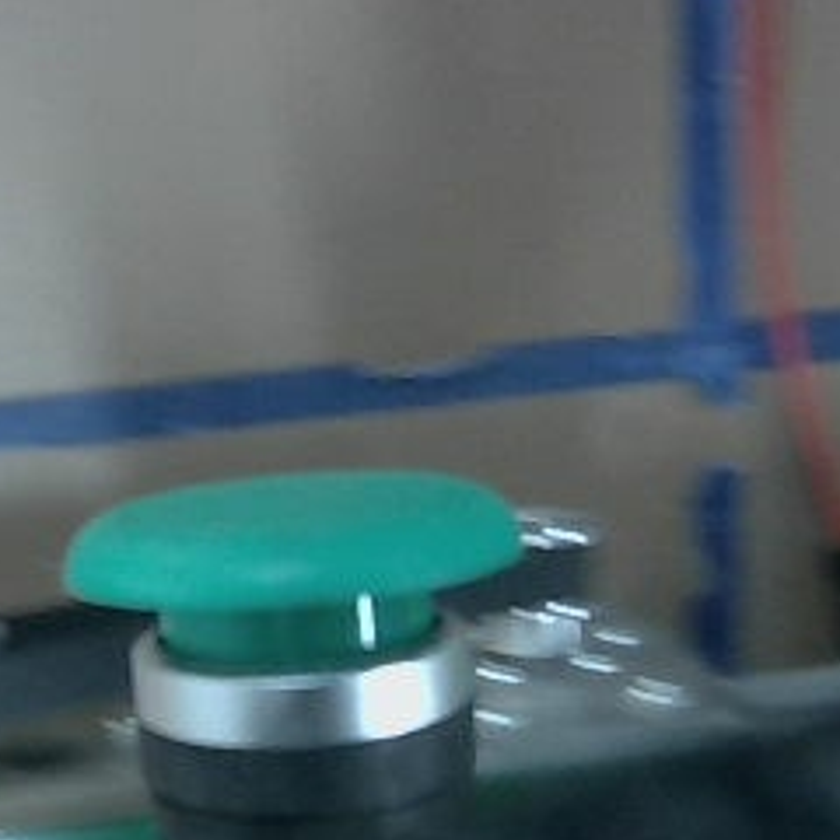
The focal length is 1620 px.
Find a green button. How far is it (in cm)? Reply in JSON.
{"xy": [285, 572], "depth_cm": 18.5}
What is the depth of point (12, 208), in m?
0.282
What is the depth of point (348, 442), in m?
0.295
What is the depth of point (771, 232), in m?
0.291
